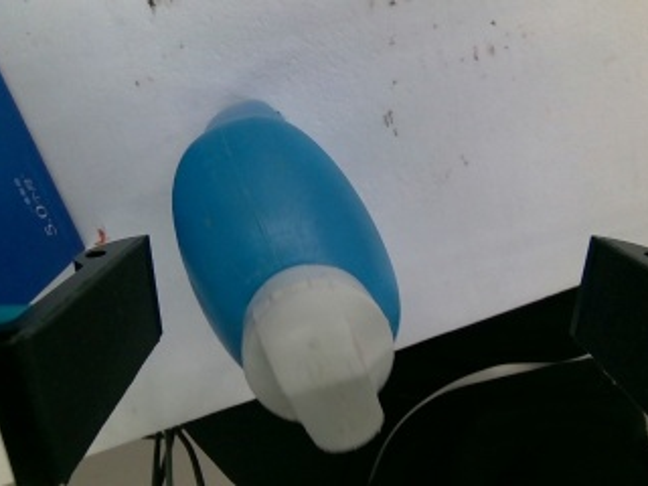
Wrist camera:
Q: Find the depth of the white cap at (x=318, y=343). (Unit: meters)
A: 0.086
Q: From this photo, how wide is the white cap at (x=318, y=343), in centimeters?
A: 3.1
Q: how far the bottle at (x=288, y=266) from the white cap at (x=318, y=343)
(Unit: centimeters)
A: 2.1
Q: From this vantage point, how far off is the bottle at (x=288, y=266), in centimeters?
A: 10.0
